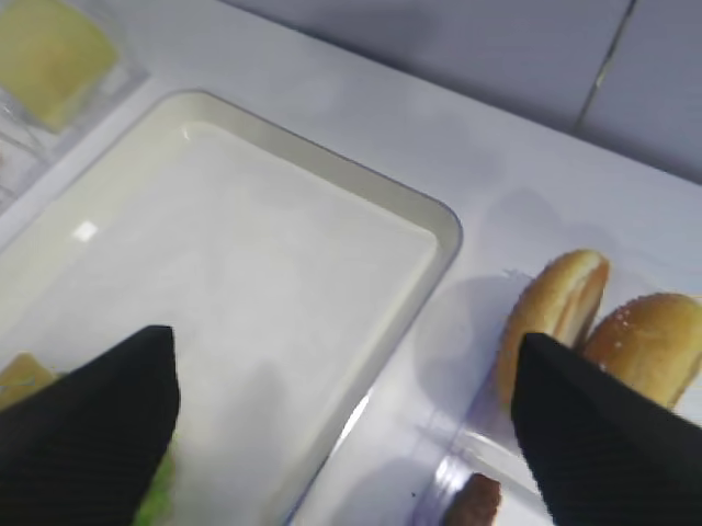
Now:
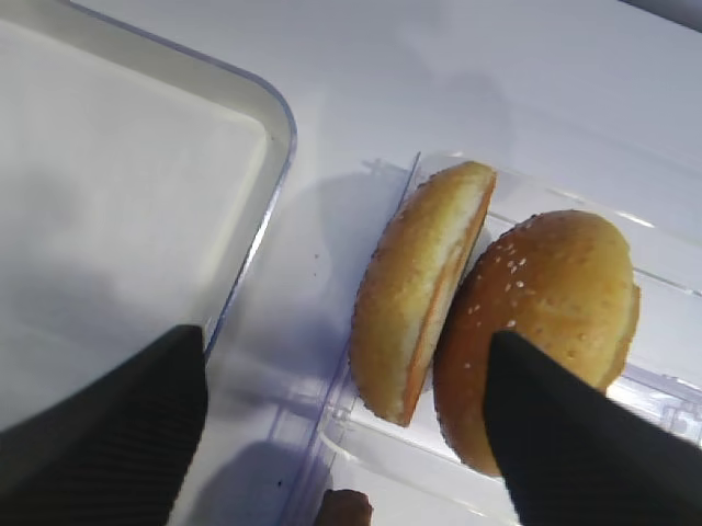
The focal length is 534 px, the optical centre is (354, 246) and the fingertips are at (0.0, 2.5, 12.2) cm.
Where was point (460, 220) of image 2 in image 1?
[578, 273]
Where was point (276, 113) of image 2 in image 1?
[450, 227]
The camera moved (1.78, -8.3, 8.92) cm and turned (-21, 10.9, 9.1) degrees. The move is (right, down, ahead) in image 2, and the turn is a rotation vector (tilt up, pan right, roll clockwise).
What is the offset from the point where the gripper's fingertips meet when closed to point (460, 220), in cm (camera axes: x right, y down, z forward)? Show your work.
Same point in image 1: (578, 273)
Lens distortion: small
Corrected for the turn = (578, 273) rotated by (21, -10.9, -9.1) degrees = (461, 47)
Shift in y = 47 - 220 = -173 px
Pixels from centre = 47 - 246 = -199 px
Depth = (focal length × move down - pixels from centre × move ahead) / shift = (534 × (-8.3) - (-199) × 8.92) / (-173) = (-4432.2 - (-1775.08)) / (-173) = -2657.12 / (-173) = 15.4 cm
Right of the camera = (x - centre x) × depth / focal length = (460 - 354) × 15.4 / 534 = 3.1 cm
Down from the camera = (y - centre y) × depth / focal length = (220 - 246) × 15.4 / 534 = -0.7 cm
Offset = (right, down, depth) - fingertips = (3.1, -0.7, 15.4) - (0.0, 2.5, 12.2) = (3.1, -3.2, 3.2) cm
If I closed now, would that point be between the fingertips? no
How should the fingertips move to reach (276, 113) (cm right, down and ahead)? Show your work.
Same point in image 1: (450, 227)
Lens distortion: small
Corrected for the turn = (450, 227) rotated by (21, -10.9, -9.1) degrees = (330, 13)
Shift in y = 13 - 113 = -100 px
Pixels from centre = 13 - 246 = -233 px
Depth = (focal length × move down - pixels from centre × move ahead) / shift = (534 × (-8.3) - (-233) × 8.92) / (-100) = (-4432.2 - (-2078.36)) / (-100) = -2353.84 / (-100) = 23.5 cm
Right of the camera = (x - centre x) × depth / focal length = (276 - 354) × 23.5 / 534 = -3.4 cm
Down from the camera = (y - centre y) × depth / focal length = (113 - 246) × 23.5 / 534 = -5.9 cm
Offset = (right, down, depth) - fingertips = (-3.4, -5.9, 23.5) - (0.0, 2.5, 12.2) = (-3.4, -8.4, 11.3) cm
If I closed now, would that point be between the fingertips? no
